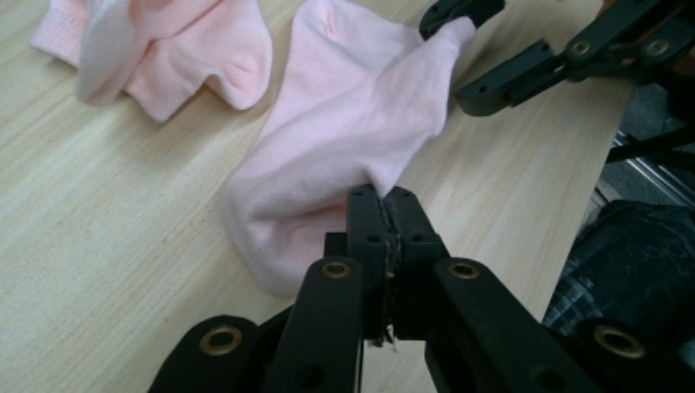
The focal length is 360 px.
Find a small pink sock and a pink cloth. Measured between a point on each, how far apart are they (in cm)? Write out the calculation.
Small pink sock: pixel (218, 53), depth ≈ 16.0 cm
Pink cloth: pixel (148, 46), depth ≈ 14.2 cm
Difference across the image ≈ 2.2 cm
Depth difference = 16.0 - 14.2 = 1.8 cm
Straight-line distance = √(difference across the image² + depth difference²) = √(2.2² + 1.8²) = 2.8 cm
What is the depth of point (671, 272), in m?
0.222
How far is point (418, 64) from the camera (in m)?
0.137
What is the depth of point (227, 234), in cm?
14.3
